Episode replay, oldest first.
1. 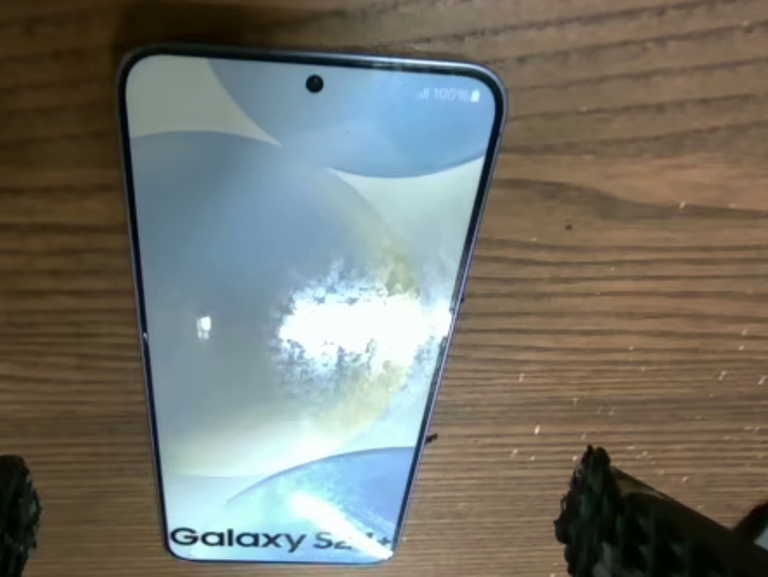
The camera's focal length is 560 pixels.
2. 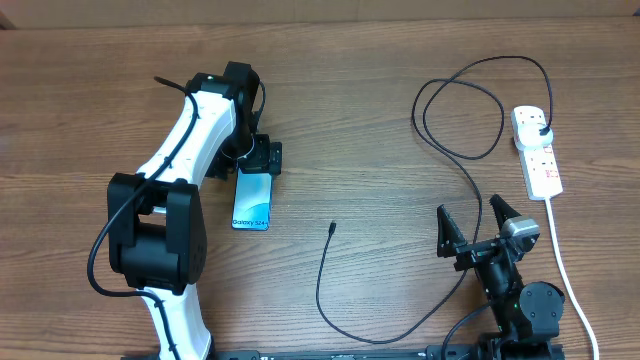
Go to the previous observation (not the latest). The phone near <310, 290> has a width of 77 millimeters.
